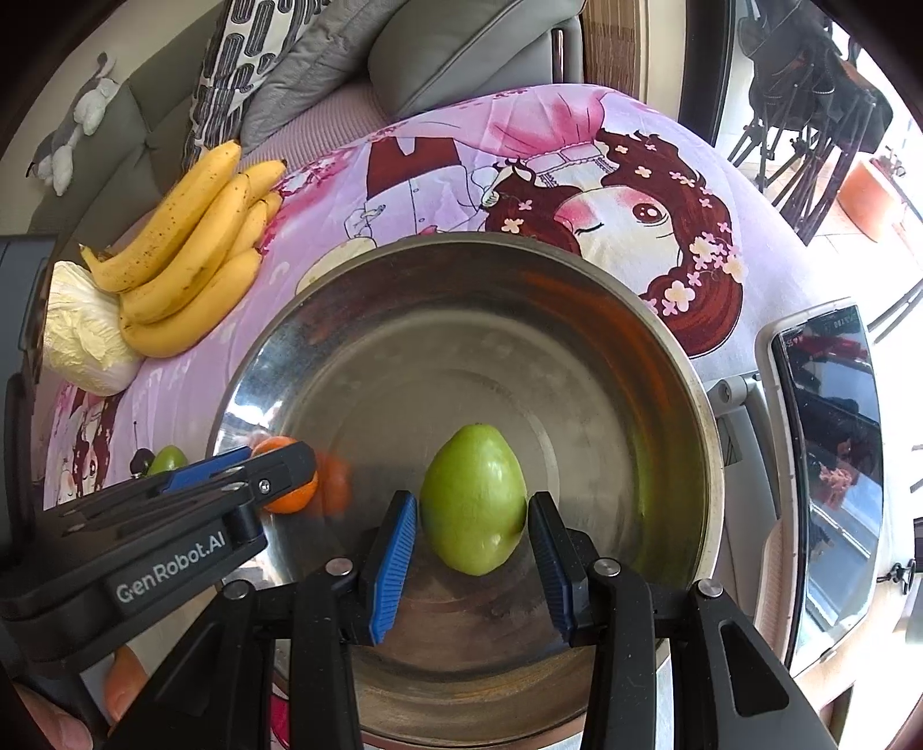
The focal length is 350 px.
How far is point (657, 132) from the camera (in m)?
0.202
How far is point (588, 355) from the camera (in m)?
0.154
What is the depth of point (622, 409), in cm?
14.4
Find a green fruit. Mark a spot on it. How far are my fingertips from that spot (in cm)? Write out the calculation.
Where the fingertips would meet: at (471, 504), depth ≈ 12.9 cm
Green fruit: at (472, 495), depth ≈ 11.1 cm
Ahead = object depth − fingertip depth = 11.1 − 12.9 = -1.8 cm
Right of the fingertips ≈ 0.0 cm
Down from the fingertips ≈ -0.8 cm
Total distance = √(ahead² + right² + down²) = √((-1.8)² + 0.0² + (-0.8)²) = 2.0 cm
